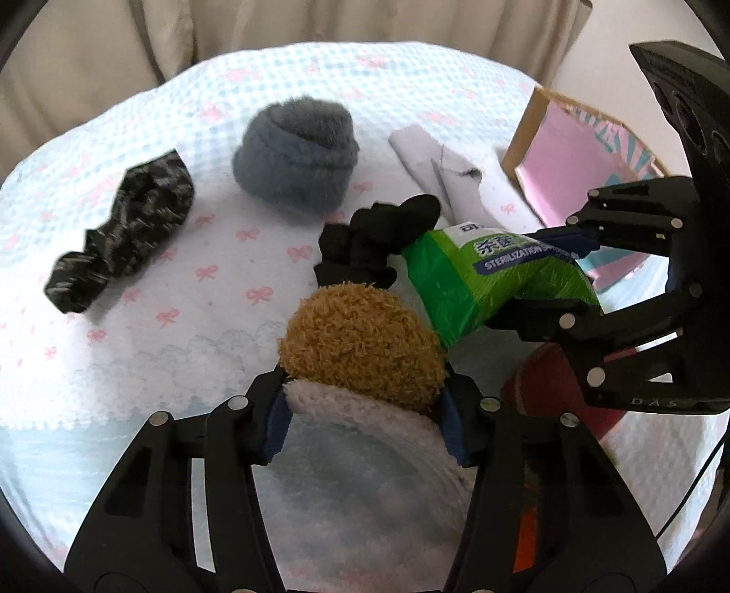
pixel <551, 139> z-depth: 7.1 inches
depth reading for pixel <451, 145>: 10.6 inches
distance pixel <451, 145> to pixel <551, 139>: 4.5 inches
distance pixel <258, 413> to pixel <253, 429>: 0.3 inches
pixel <161, 316> observed depth: 5.2 inches
